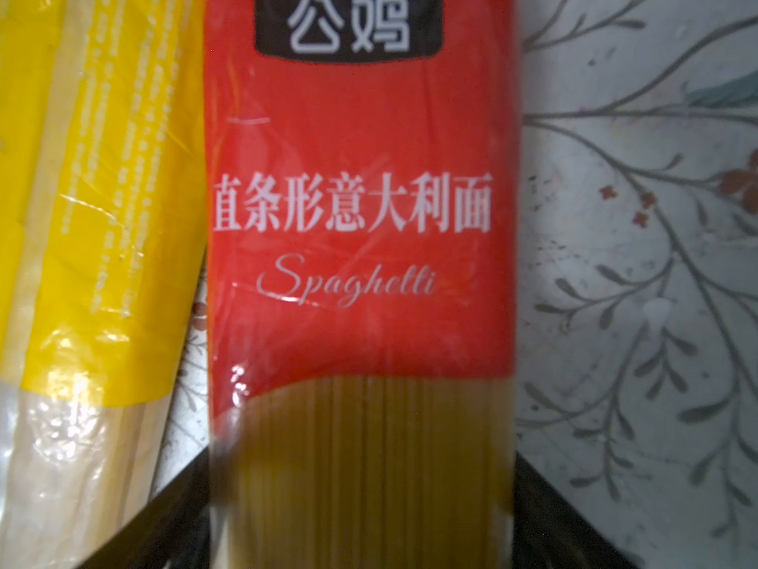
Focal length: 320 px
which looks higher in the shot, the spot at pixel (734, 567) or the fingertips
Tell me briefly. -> In the shot, the fingertips appear higher than the spot at pixel (734, 567).
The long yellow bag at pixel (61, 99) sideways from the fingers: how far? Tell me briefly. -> About 8.2 cm to the left, I think.
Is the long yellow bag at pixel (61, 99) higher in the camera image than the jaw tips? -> Yes.
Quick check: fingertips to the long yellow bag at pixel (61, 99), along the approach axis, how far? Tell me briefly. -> It's 3.4 cm.
